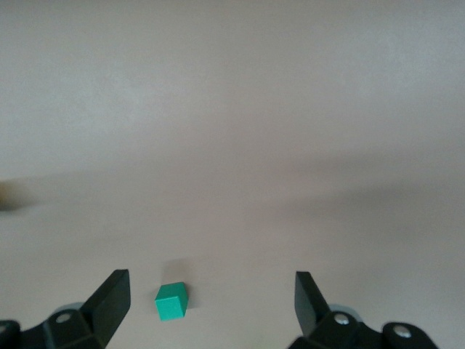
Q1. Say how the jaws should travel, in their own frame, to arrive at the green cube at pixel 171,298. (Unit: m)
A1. left 0.108, down 0.223 and forward 0.360

